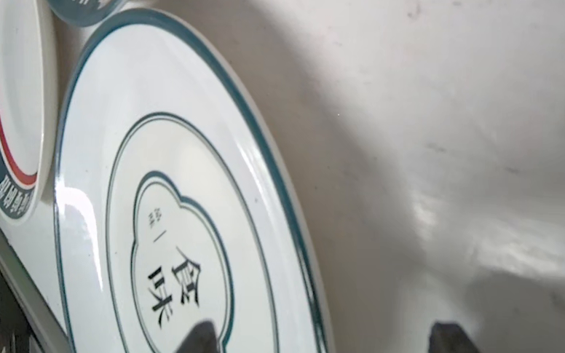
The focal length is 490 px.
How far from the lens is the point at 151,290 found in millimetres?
207

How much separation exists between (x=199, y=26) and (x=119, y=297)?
0.408 feet

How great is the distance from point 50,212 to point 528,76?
0.304 meters

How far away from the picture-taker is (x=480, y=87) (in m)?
0.091

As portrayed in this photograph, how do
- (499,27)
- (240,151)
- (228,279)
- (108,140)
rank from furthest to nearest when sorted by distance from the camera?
(108,140) > (228,279) > (240,151) > (499,27)

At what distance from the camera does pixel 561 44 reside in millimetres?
78

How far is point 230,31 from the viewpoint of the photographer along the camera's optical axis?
0.486 feet

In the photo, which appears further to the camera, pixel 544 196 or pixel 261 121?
pixel 261 121

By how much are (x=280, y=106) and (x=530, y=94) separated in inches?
2.68

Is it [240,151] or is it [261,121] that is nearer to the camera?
[261,121]

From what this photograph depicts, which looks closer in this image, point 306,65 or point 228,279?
point 306,65

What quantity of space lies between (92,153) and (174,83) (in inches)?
3.28

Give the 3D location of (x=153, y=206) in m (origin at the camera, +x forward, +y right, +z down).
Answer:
(0.197, -0.048, 0.008)

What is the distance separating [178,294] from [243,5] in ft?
0.331

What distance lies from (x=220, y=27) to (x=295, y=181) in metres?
0.053

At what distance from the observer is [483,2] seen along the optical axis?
0.281 feet

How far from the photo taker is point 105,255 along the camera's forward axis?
9.35 inches

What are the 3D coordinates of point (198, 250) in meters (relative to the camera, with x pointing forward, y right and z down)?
(0.173, -0.027, 0.021)

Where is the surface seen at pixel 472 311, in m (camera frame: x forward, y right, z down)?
(0.104, 0.039, 0.024)

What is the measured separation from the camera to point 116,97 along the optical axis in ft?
0.650

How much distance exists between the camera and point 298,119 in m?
0.131

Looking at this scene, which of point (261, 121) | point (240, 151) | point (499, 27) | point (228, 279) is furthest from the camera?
point (228, 279)

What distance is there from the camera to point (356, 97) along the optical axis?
114mm
